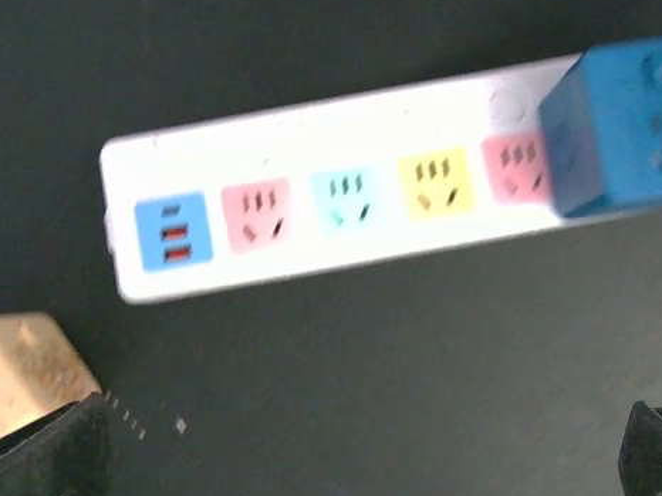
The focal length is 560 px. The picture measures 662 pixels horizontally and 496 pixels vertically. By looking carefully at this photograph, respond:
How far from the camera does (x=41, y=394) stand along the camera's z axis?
0.248 metres

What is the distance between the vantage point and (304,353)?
289 mm

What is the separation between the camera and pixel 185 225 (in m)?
0.267

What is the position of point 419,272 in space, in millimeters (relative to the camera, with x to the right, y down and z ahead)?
(46, 12, 287)

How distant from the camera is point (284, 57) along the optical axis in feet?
0.983

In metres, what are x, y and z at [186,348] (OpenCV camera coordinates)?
(-0.074, 0.052, 0.293)

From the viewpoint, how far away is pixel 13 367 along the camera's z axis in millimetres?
244

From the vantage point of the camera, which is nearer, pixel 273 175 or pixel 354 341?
pixel 273 175

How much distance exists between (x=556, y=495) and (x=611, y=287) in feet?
0.359

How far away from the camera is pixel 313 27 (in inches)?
11.79

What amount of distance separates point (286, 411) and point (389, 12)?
21.8 cm

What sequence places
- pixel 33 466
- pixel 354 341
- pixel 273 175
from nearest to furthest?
pixel 33 466, pixel 273 175, pixel 354 341

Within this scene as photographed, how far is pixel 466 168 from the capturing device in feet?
0.853

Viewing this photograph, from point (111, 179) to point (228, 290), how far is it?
0.078 meters

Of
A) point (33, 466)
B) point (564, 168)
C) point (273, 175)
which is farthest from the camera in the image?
point (273, 175)

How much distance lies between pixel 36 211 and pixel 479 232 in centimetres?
23.1

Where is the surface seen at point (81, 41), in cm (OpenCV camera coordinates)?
(-13.5, -11.2, 30.8)

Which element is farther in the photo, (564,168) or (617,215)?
(617,215)

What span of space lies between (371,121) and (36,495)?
218mm

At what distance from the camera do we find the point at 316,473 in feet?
0.934

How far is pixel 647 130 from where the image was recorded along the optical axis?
19.7cm

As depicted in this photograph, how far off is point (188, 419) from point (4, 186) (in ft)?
0.520

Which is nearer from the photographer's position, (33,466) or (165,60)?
(33,466)
